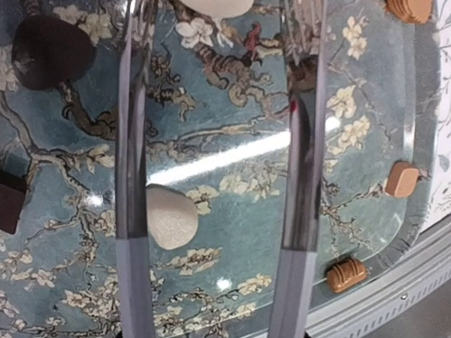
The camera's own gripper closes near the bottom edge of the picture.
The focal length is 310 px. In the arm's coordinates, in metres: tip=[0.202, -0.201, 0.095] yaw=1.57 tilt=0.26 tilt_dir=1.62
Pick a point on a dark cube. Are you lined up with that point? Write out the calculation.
Dark cube: pixel (0, 191)
Spot straight below the gripper: (178, 220)
Gap right in the picture: about -0.086 m
Gap up in the picture: about 0.027 m
Picture right, in the arm's axes = (cos(yaw), sin(yaw)) = (cos(1.57), sin(1.57)) = (0.001, 1.000)
Picture up, in the arm's axes = (-sin(yaw), cos(yaw)) = (-1.000, 0.001)
Move = gap right * picture right + gap up * picture up = -0.086 * (0.001, 1.000) + 0.027 * (-1.000, 0.001) = (-0.027, -0.086) m
New position = tip + move = (0.202, -0.201) + (-0.027, -0.086) = (0.175, -0.287) m
Distance to move = sqrt((-0.027)^2 + (-0.086)^2) = 0.090 m
Lined up (within 0.02 m)? 0.090 >= 0.02, so no
